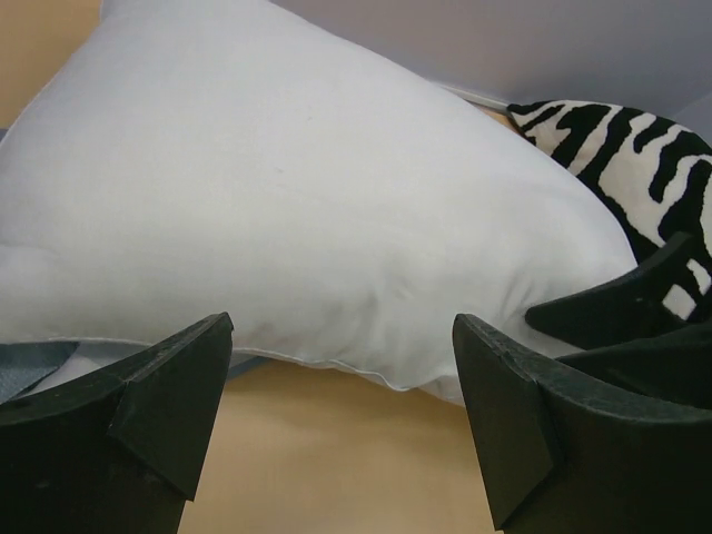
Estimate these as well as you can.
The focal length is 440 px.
tool tip to the white pillow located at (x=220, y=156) = 14.5 cm
